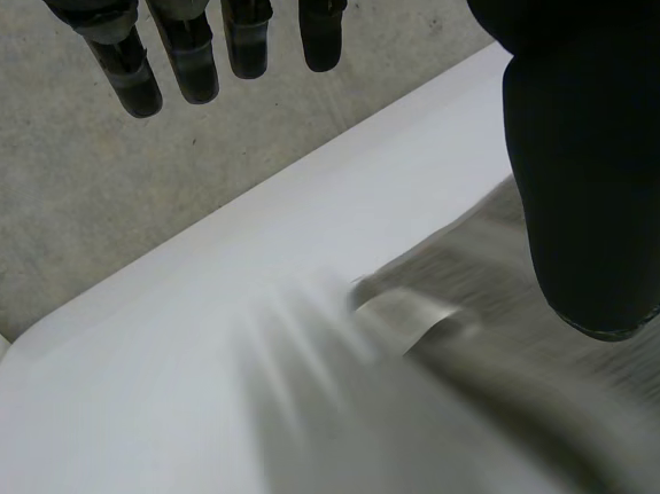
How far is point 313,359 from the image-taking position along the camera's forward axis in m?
0.28

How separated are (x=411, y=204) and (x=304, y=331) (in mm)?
157

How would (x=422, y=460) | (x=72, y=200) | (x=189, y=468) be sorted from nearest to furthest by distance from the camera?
(x=422, y=460)
(x=189, y=468)
(x=72, y=200)

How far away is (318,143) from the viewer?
2.297 feet

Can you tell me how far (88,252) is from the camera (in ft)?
2.08

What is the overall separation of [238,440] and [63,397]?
9.19 inches

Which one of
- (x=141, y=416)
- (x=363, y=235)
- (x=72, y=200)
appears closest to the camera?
(x=141, y=416)

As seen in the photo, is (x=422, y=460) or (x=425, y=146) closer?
(x=422, y=460)

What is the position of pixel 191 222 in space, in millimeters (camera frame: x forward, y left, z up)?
(667, 204, 36)

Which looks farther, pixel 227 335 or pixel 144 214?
pixel 144 214

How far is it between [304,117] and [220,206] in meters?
0.18

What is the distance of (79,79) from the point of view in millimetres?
569

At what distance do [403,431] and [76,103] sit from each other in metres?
0.58

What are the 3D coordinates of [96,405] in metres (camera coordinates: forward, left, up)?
(0.360, 0.185, -0.126)

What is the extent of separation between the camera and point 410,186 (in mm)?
431

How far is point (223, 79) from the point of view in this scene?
0.63 metres

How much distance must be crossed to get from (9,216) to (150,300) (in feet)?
0.86

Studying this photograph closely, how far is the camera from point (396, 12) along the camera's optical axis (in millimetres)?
684

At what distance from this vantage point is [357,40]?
676 mm

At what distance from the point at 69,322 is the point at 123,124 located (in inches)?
10.42

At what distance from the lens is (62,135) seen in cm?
58.1

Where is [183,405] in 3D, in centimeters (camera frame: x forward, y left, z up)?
(30.8, 10.0, -10.8)

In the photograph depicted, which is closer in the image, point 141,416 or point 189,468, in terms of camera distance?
point 189,468
